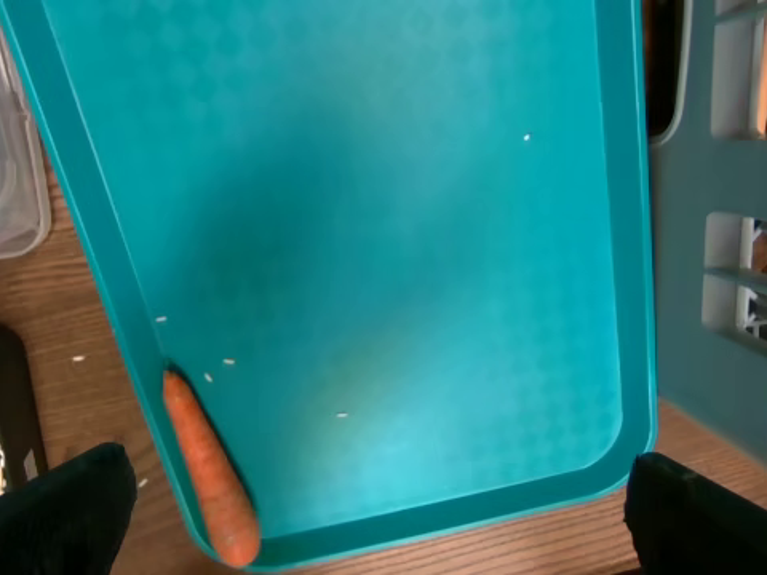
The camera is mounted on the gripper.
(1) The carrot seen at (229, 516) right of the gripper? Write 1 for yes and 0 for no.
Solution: 0
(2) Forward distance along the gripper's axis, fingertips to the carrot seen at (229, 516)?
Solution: 144 millimetres.
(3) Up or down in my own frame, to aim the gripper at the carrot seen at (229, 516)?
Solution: Down.
